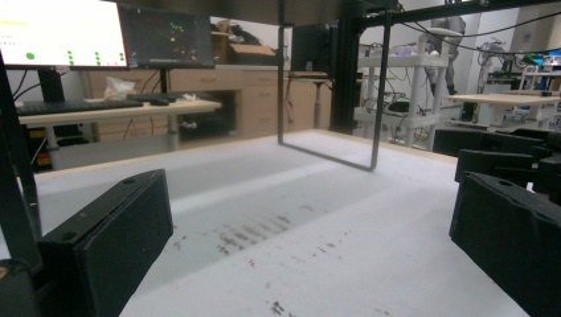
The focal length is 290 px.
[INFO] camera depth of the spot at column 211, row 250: 21.6 centimeters
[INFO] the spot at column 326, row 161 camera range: 43.1 centimeters
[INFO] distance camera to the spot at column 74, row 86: 227.4 centimeters
